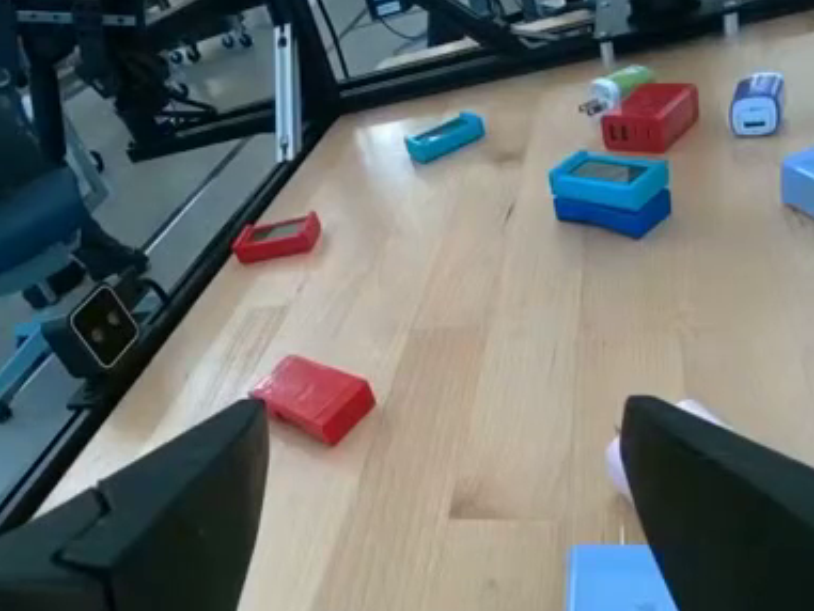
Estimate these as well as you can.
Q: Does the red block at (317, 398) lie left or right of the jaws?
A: left
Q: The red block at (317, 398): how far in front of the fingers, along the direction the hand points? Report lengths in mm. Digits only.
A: 212
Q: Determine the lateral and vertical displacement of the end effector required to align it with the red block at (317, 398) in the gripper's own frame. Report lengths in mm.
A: 46 left and 105 down
